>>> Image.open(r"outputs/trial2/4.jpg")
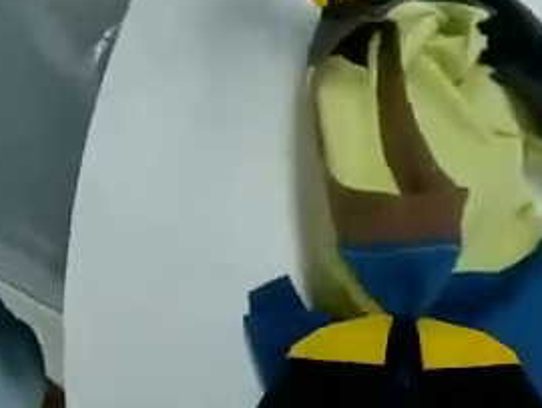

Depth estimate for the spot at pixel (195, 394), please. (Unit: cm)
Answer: The spot at pixel (195, 394) has a depth from the camera of 17.8 centimeters.
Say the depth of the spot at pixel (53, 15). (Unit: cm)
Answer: The spot at pixel (53, 15) sits 32.1 centimeters from the camera.
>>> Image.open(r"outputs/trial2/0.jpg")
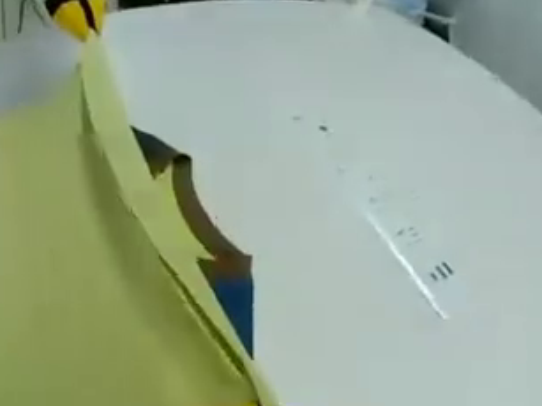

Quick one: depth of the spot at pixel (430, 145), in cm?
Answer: The spot at pixel (430, 145) appears at a camera distance of 42.5 centimeters.
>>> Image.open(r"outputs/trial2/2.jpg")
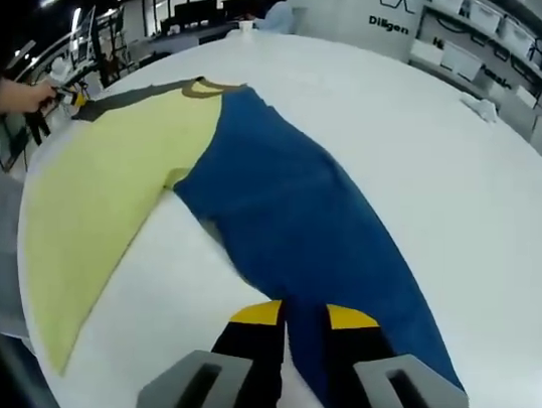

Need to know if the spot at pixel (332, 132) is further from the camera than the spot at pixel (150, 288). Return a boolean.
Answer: true
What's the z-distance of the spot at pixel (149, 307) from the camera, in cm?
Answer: The range from the camera to the spot at pixel (149, 307) is 11.8 centimeters.
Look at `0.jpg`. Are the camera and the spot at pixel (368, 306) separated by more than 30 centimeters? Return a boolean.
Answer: false
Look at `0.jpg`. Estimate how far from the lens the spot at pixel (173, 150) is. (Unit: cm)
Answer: The camera's distance to the spot at pixel (173, 150) comes out to 33.8 centimeters.
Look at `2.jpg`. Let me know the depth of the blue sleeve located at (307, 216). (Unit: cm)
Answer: Along the camera's viewing axis, the blue sleeve located at (307, 216) is 15.6 centimeters out.
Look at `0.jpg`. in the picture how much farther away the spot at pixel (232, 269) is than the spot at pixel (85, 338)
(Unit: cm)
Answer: Relative to the spot at pixel (85, 338), the spot at pixel (232, 269) is further back by 5.8 centimeters.
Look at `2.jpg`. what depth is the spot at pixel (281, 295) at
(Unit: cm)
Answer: In camera coordinates, the spot at pixel (281, 295) has a depth of 12.3 centimeters.
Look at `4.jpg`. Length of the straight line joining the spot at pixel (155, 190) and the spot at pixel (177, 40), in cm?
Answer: Between the spot at pixel (155, 190) and the spot at pixel (177, 40), the distance is 15.6 centimeters.
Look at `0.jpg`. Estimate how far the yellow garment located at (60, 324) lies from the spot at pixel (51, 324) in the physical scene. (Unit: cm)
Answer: The segment joining the spot at pixel (51, 324) and the yellow garment located at (60, 324) has a length of 0.7 centimeters.
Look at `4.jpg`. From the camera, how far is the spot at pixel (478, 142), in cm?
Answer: The scene depth at the spot at pixel (478, 142) is 21.5 centimeters.
